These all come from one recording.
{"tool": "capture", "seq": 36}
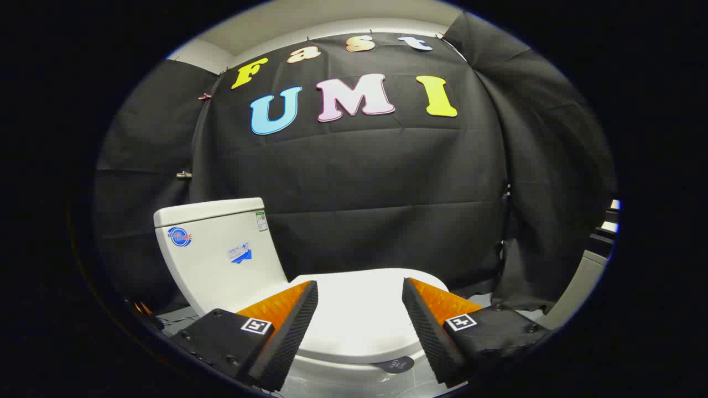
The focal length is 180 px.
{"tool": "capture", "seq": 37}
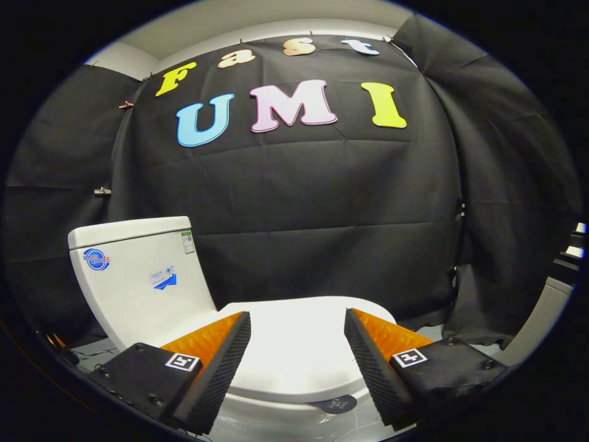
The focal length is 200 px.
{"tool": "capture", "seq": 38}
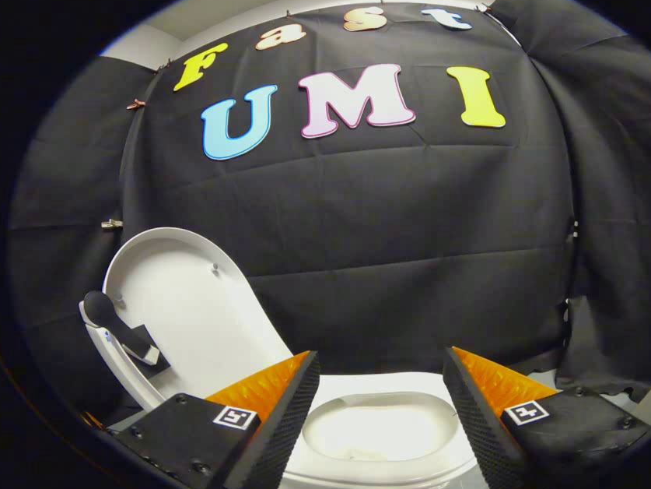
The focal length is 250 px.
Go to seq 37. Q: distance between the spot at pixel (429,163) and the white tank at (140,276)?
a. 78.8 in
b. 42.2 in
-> b
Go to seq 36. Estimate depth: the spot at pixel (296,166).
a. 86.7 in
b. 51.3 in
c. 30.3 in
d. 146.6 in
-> c
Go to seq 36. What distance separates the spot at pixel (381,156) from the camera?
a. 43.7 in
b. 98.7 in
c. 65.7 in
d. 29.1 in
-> d
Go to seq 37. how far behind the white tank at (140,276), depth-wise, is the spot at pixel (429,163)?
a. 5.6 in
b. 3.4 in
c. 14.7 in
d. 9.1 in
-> c
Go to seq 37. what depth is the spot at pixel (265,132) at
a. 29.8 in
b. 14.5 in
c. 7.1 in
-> a
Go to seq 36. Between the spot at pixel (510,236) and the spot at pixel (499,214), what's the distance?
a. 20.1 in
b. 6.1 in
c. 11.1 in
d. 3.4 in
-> b
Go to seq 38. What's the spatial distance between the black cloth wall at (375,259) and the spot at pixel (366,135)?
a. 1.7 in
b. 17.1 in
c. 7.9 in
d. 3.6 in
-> b
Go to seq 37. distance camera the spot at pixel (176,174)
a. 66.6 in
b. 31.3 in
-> b
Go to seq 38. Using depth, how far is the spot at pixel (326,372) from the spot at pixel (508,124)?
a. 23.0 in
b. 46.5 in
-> b
